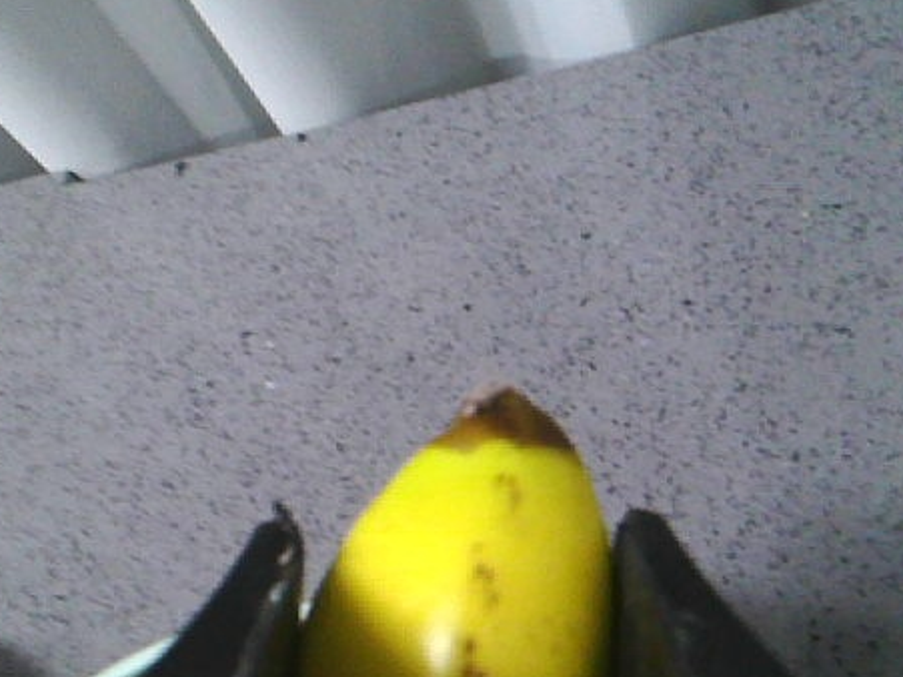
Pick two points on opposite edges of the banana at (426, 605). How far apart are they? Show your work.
True span ≈ 2.8 cm
Opposite edges: (317, 596), (609, 621)
Span in the image = sqrt((609 - 317)^2 + (621 - 596)^2) = 293 px
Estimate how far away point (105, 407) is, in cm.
38.3
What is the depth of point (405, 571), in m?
0.088
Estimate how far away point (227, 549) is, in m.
0.320
